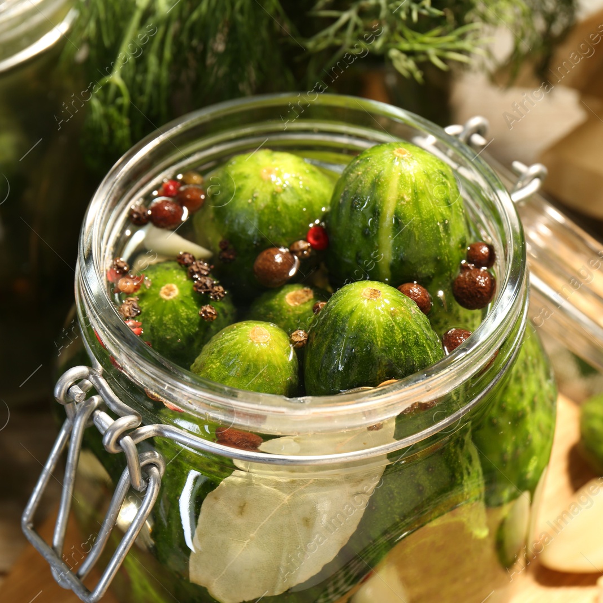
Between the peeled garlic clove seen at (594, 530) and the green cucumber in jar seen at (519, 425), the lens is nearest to the green cucumber in jar.
